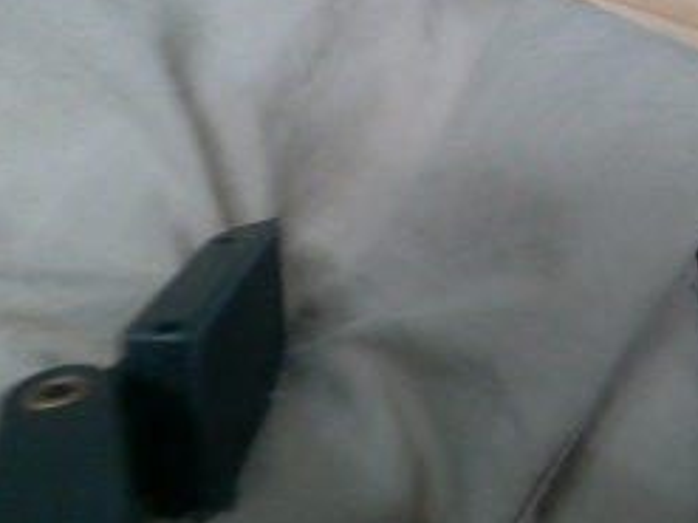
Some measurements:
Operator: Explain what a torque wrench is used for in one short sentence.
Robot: It tightens a bolt or nut to a chosen amount of torque.
Operator: Between the spot at 682,66 and the spot at 80,7, which is nearer the lens?
Robot: the spot at 682,66
Operator: I'd like the distance from the camera to the spot at 682,171. (Unit: mm)
Robot: 82 mm
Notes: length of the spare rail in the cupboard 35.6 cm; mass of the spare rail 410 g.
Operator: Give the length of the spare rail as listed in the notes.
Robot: 35.6 cm
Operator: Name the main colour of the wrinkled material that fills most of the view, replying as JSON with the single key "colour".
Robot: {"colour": "grey"}
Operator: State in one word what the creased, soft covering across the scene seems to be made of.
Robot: Fabric
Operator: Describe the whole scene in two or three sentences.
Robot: A wrinkled grey cloth fills most of the view, with soft folds running across it. A dark gripper part with a brass-coloured ring enters from the lower left. A bit of a light tan surface shows in the top right corner.
